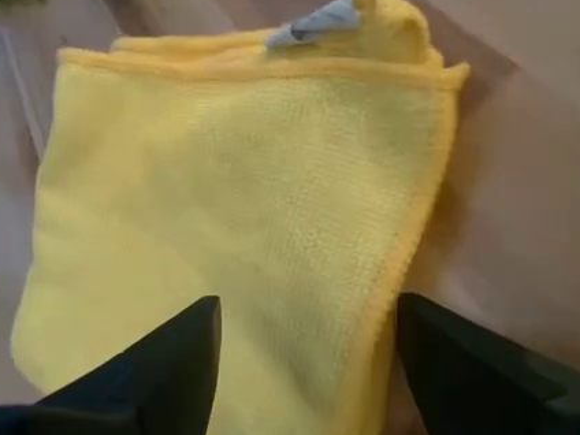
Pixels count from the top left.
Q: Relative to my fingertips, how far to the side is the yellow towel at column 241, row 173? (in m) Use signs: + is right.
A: -0.020
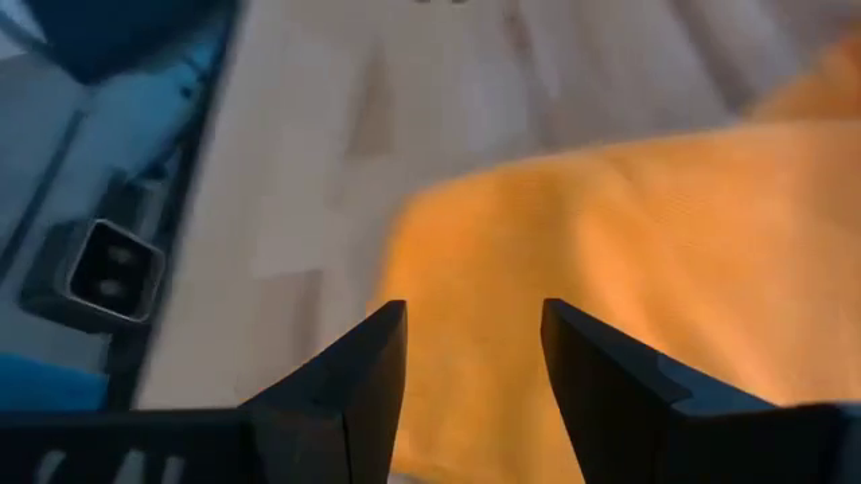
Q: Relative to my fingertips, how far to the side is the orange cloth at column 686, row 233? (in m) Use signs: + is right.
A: 0.096
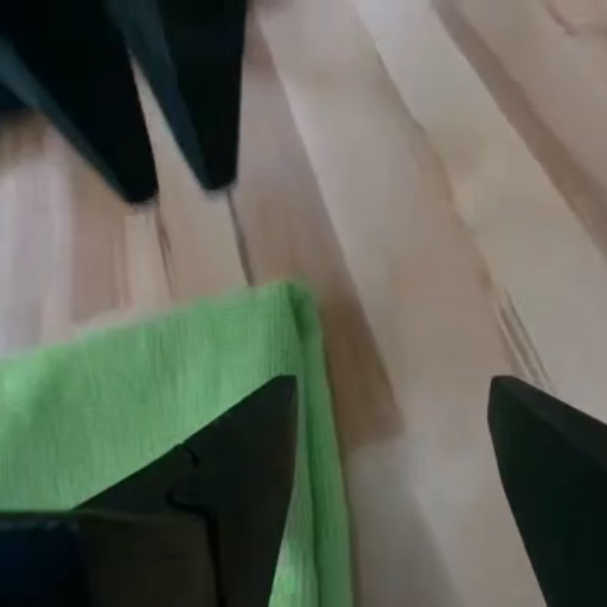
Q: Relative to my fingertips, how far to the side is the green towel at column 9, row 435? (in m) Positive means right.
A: -0.152
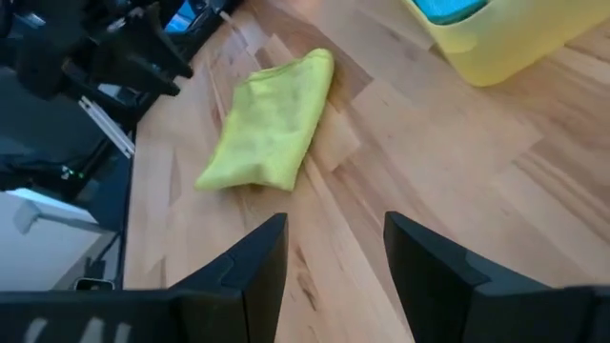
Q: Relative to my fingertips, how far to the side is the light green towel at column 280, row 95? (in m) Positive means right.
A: -0.042
